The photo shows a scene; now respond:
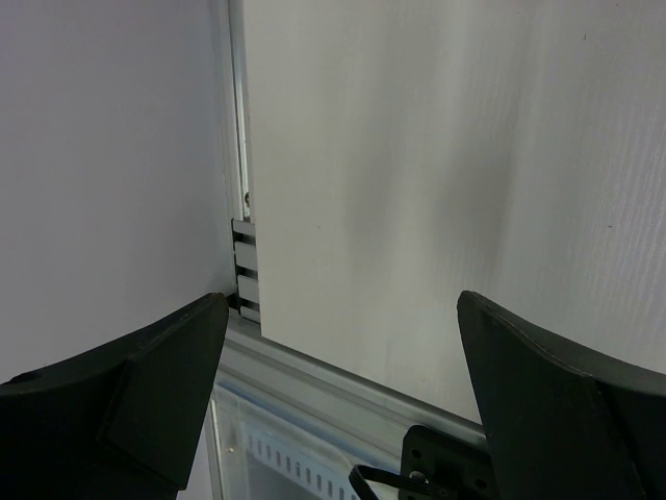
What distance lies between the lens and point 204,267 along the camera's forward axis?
36.5cm

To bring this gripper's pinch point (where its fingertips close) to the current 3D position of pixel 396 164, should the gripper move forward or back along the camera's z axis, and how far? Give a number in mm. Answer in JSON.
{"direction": "forward", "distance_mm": 68}

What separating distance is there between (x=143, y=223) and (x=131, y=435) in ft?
0.827

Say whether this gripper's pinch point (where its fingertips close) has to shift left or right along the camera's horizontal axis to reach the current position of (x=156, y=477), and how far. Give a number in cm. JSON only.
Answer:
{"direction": "left", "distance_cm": 4.4}

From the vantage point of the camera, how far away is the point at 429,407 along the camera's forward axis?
25.4 cm

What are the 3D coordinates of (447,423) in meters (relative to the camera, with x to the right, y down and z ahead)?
(0.067, 0.106, 0.248)

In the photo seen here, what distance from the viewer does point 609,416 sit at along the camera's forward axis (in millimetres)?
63

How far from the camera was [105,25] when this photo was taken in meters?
0.253

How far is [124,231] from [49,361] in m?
0.100

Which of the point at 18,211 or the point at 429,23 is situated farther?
the point at 18,211

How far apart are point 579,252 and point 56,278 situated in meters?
0.305

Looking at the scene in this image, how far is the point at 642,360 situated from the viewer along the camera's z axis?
0.588 feet

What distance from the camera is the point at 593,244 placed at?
177 mm

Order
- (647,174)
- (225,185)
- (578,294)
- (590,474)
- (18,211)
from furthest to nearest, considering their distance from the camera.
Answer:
(225,185) > (18,211) > (578,294) > (647,174) > (590,474)

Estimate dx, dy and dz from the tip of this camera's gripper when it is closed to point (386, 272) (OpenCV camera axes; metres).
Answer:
(0.028, -0.006, 0.091)

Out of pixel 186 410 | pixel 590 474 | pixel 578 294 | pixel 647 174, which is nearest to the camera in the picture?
pixel 590 474

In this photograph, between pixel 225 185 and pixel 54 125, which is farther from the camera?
pixel 225 185

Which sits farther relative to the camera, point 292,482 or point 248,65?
point 292,482

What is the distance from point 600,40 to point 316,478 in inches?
13.47

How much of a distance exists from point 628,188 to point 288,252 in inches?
7.62

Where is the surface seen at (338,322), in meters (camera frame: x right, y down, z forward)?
(0.000, 0.048, 0.273)

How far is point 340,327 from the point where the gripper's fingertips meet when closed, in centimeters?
12.8

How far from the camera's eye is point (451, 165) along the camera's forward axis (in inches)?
7.93

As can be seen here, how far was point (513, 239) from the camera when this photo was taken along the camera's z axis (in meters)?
0.195

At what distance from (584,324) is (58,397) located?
0.664 feet

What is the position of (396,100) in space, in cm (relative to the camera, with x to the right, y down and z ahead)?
(3.0, -7.7, 20.7)

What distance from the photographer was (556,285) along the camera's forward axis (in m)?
0.190
